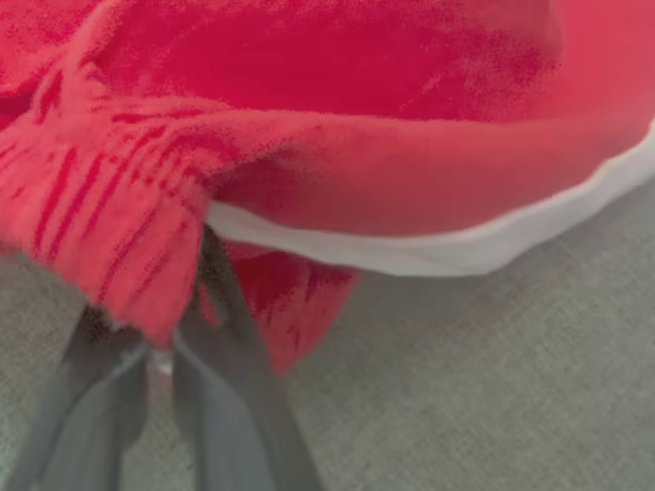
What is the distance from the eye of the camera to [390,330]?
0.178 metres

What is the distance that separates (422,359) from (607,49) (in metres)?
0.136

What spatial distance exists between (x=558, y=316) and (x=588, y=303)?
0.44 inches

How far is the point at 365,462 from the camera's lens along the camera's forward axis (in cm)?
15.6

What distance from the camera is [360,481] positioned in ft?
0.504

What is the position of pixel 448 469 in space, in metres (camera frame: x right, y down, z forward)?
(0.026, 0.050, 0.162)

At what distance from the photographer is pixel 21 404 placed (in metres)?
0.142

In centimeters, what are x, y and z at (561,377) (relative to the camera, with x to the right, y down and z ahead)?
(5.5, 3.2, 18.4)

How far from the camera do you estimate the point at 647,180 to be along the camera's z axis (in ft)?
0.771

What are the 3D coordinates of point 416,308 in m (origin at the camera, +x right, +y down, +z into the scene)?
(0.021, 0.016, 0.182)

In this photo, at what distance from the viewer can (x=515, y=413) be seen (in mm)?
175

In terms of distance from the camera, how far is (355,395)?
16.5 centimetres

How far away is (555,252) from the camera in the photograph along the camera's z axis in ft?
0.678

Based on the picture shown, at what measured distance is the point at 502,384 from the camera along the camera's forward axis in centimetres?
17.8

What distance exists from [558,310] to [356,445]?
7.0 centimetres
